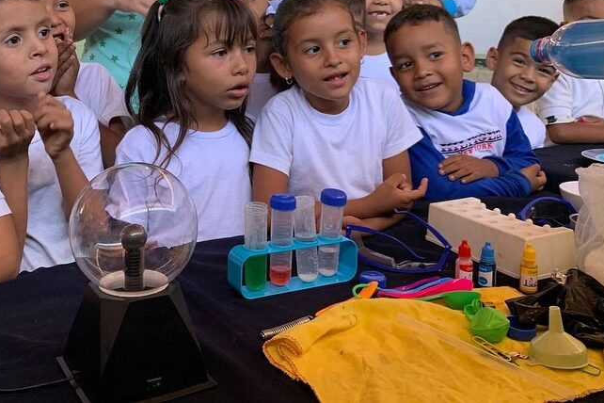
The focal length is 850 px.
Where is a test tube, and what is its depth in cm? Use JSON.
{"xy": [281, 237], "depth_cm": 110.6}
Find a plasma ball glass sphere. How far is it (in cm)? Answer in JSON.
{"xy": [122, 215], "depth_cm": 91.0}
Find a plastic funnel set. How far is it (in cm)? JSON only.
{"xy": [560, 347], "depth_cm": 89.5}
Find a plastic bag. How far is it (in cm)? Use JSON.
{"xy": [584, 313], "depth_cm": 96.7}
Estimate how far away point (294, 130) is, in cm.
158.1
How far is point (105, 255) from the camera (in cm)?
90.8
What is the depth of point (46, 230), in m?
1.41
